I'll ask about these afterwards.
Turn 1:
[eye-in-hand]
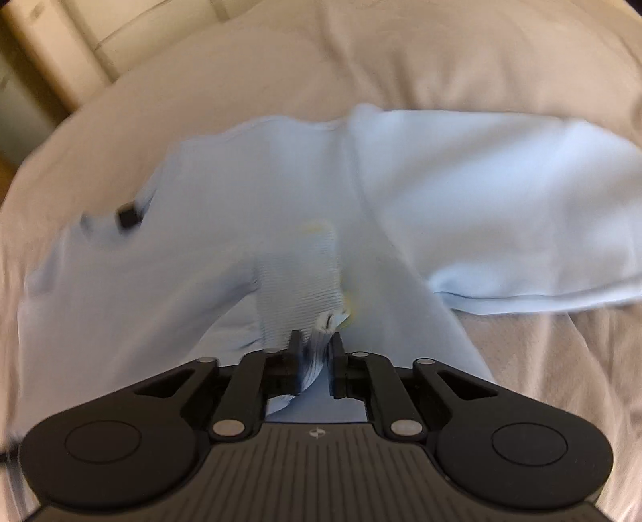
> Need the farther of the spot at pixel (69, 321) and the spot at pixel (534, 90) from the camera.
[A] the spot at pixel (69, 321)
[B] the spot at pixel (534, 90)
A
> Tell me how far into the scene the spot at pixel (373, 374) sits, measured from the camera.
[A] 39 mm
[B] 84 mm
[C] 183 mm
B
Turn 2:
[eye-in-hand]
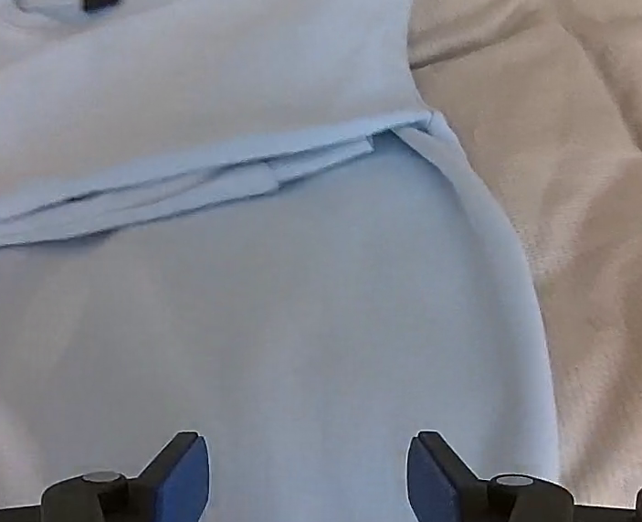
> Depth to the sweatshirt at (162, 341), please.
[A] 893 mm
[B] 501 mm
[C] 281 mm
C
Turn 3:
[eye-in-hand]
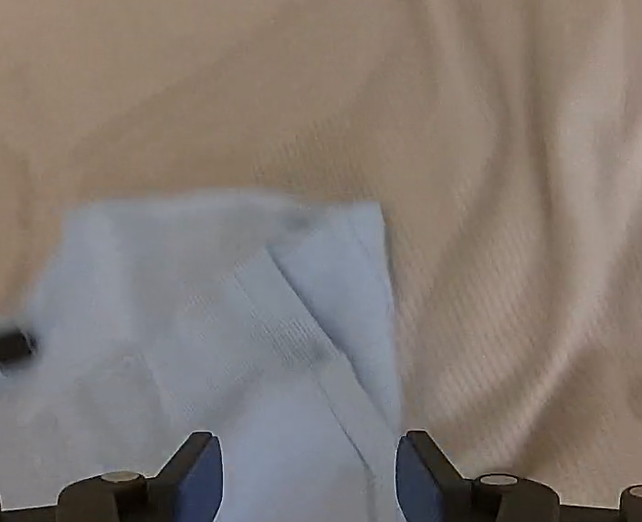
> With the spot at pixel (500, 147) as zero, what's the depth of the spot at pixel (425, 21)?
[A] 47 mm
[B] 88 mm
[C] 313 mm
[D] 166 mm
A
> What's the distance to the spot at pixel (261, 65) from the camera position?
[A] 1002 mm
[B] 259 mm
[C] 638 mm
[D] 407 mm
D
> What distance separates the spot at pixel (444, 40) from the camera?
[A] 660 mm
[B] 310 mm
B
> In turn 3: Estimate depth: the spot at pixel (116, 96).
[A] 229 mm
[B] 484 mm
B
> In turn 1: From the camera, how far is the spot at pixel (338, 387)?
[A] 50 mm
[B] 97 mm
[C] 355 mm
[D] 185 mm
B
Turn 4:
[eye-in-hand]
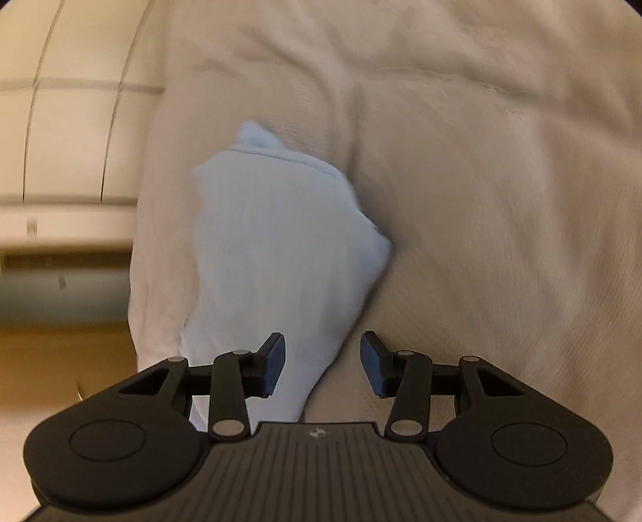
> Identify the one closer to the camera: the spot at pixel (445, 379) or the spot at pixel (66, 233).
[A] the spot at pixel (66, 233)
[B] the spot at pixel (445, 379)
B
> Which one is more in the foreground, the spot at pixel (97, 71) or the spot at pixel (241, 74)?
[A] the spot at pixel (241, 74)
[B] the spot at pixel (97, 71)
A
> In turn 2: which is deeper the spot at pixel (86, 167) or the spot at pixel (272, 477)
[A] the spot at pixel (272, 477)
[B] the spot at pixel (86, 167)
B
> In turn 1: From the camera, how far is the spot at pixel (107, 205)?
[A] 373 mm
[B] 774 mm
A
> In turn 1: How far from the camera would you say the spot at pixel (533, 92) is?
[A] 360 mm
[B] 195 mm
B
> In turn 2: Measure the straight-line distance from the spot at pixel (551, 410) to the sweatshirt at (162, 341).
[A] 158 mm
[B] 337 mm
A
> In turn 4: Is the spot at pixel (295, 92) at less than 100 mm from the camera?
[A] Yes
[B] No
B
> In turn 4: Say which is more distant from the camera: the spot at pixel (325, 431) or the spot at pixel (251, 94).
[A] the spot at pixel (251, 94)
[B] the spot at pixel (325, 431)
A
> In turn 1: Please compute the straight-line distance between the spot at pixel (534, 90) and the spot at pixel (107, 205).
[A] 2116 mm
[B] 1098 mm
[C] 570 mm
C
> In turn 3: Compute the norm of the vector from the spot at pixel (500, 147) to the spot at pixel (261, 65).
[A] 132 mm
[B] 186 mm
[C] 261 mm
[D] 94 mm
B
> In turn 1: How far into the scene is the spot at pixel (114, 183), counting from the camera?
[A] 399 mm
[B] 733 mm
A
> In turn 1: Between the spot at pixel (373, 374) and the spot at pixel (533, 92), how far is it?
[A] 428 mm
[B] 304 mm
B
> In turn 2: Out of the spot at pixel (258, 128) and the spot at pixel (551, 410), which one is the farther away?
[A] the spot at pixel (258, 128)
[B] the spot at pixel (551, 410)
A
